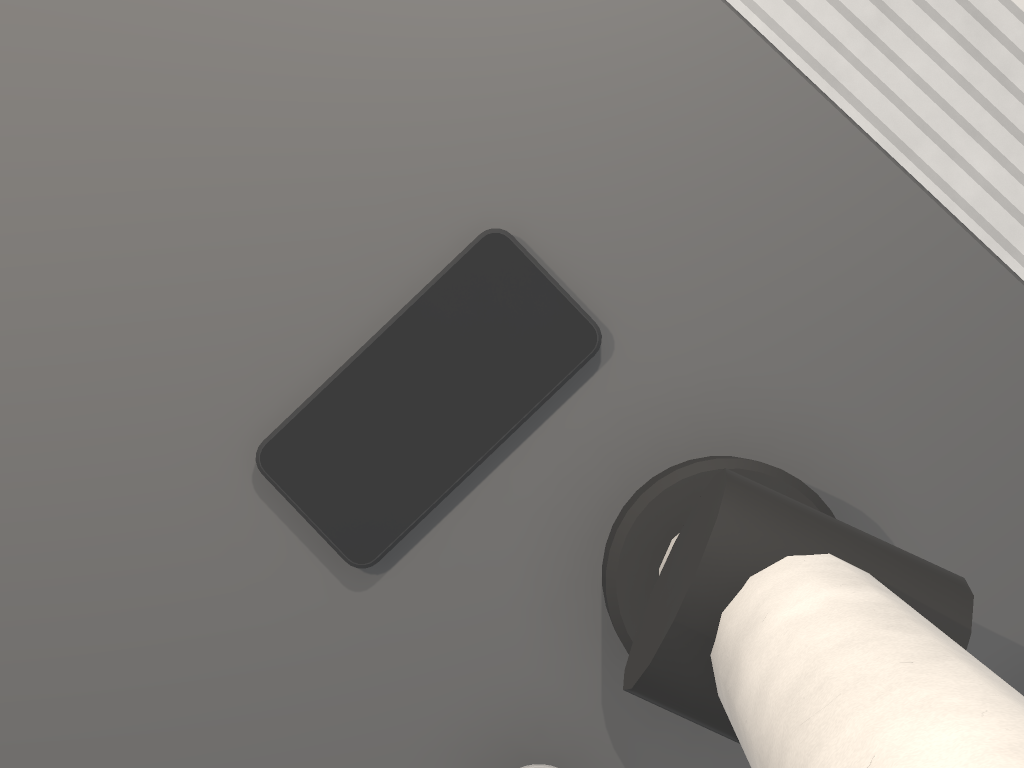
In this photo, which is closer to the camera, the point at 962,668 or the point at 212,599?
the point at 962,668

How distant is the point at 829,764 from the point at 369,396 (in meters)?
0.405

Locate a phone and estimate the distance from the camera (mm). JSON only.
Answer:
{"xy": [428, 398], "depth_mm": 696}

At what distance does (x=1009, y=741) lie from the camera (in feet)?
0.910

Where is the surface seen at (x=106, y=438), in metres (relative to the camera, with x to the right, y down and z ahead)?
(-0.169, 0.023, 0.703)

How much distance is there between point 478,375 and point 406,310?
4.0 cm

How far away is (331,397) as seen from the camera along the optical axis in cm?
69.5

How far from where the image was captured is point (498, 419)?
0.696 m

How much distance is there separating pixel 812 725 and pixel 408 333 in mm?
382

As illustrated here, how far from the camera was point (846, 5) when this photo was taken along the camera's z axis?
4.788 ft

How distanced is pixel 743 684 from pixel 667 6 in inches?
14.49

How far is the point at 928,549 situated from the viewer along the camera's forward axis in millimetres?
704

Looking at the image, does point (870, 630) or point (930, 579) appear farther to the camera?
point (930, 579)

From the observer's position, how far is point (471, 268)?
696 millimetres

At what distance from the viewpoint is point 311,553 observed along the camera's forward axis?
27.67 inches

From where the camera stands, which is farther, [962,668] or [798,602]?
[798,602]

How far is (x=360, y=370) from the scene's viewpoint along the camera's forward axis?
69.6 centimetres

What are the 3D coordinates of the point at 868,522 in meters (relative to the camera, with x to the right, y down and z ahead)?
(0.148, 0.058, 0.704)
